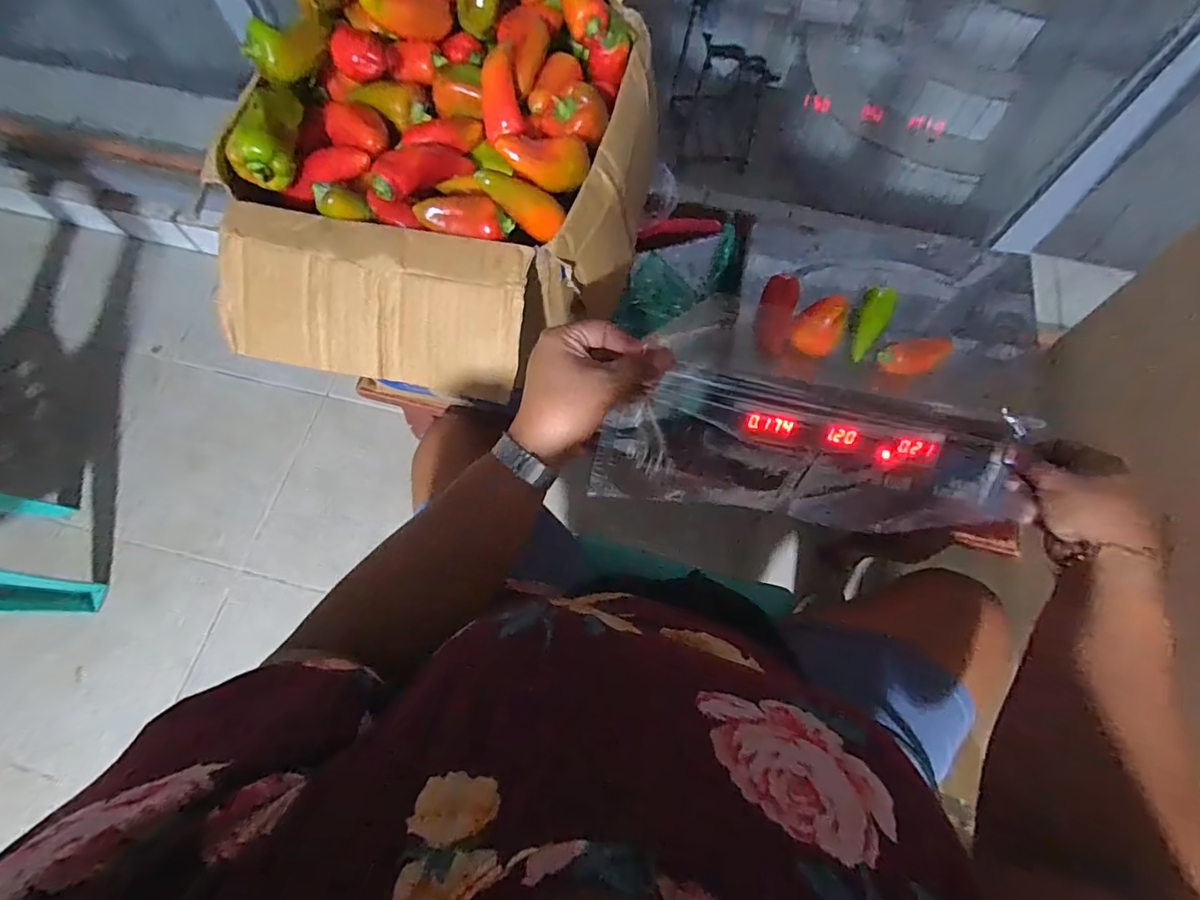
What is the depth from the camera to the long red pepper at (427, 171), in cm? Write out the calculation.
Opposite edges: (370, 190), (461, 152)
Actual span across the view ≈ 7.7 cm
Apparent span = √((461 - 370)² + (190 - 152)²) = 99 px
Focal length ≈ 510 px
Depth = focal length · actual span / apparent span = 510 · 7.7 / 99 = 39.7 cm
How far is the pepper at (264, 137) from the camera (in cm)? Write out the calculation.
Opposite edges: (264, 83), (264, 189)
Actual span across the view ≈ 8.6 cm
Apparent span = 189 - 83 = 106 px
Depth = focal length · actual span / apparent span = 510 · 8.6 / 106 = 41.4 cm
